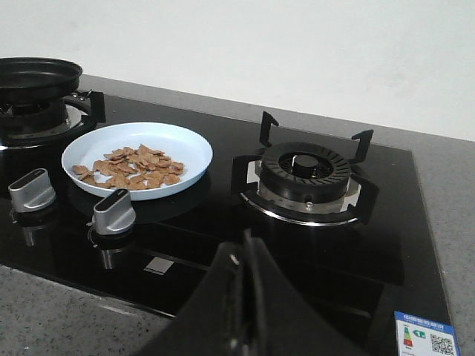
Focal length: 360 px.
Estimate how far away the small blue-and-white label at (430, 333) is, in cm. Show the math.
Physical size ~ 4.9 cm
Endpoints: (395, 333), (455, 333)
Size in pixels = 455 - 395 = 60 px
Depth = focal length * physical size / size in pixels = 360 * 4.9 / 60 = 29.4 cm
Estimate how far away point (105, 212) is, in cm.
33.5
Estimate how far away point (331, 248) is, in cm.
36.9
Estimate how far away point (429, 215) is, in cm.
44.3
